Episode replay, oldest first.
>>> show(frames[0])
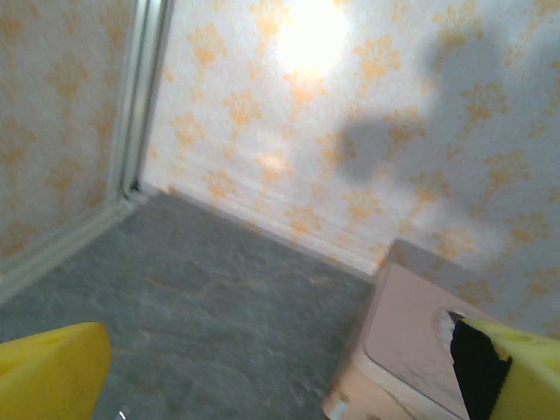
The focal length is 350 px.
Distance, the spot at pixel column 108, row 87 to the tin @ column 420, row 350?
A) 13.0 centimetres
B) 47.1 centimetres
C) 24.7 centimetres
B) 47.1 centimetres
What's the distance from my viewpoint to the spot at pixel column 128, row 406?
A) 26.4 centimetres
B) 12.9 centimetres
A) 26.4 centimetres
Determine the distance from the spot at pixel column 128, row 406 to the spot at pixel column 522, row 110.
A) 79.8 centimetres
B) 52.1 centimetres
B) 52.1 centimetres
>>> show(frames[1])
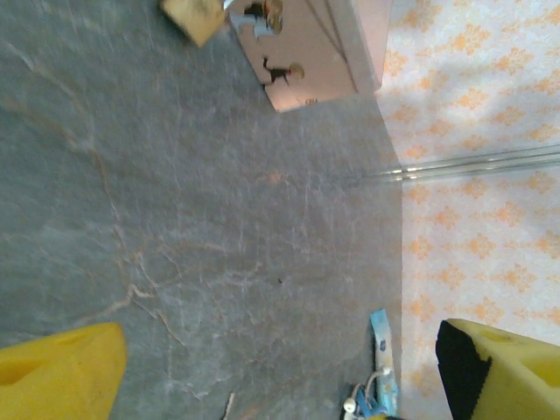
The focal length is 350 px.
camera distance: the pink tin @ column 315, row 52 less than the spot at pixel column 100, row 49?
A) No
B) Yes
A) No
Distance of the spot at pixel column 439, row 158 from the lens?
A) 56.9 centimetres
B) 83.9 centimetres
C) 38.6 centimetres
B) 83.9 centimetres
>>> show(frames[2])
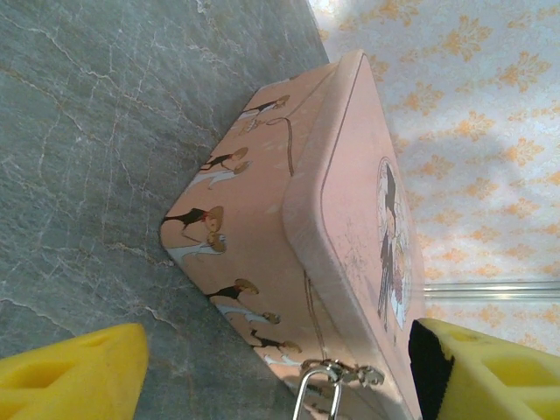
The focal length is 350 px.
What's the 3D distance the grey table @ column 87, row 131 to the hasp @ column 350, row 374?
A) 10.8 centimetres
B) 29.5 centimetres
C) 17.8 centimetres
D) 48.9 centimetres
C) 17.8 centimetres
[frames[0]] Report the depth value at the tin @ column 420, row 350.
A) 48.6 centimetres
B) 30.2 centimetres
B) 30.2 centimetres
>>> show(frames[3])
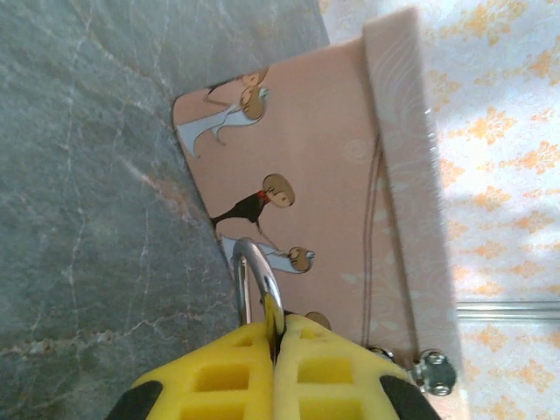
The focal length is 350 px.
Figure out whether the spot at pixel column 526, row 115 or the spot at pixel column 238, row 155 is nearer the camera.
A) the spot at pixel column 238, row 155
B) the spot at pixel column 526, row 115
A) the spot at pixel column 238, row 155
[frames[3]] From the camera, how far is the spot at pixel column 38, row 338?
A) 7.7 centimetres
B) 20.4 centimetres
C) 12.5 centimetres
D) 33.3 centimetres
A) 7.7 centimetres
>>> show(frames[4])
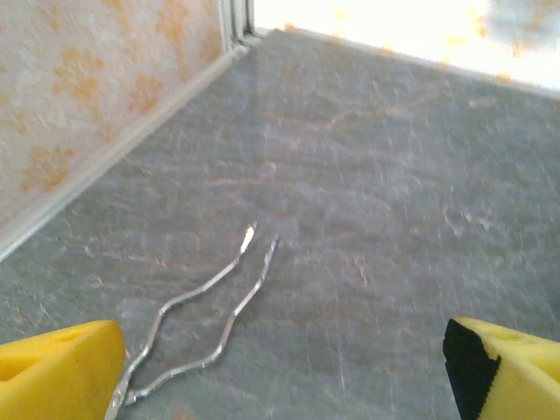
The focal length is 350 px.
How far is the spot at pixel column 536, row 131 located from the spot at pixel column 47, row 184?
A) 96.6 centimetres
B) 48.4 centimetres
B) 48.4 centimetres
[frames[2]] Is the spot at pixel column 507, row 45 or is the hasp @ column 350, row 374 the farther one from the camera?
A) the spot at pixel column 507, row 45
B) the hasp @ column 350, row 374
A) the spot at pixel column 507, row 45
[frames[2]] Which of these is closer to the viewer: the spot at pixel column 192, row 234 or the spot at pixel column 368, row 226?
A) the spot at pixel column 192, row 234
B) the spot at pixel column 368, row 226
A) the spot at pixel column 192, row 234
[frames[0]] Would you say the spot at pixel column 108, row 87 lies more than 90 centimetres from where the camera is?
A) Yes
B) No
B) No
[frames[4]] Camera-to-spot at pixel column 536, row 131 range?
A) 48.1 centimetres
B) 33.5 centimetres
B) 33.5 centimetres
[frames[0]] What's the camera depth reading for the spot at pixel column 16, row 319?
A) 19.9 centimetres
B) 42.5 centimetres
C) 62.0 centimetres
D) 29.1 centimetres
D) 29.1 centimetres
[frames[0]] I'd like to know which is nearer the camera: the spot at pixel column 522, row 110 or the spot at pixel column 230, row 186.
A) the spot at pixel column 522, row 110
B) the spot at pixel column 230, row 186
A) the spot at pixel column 522, row 110
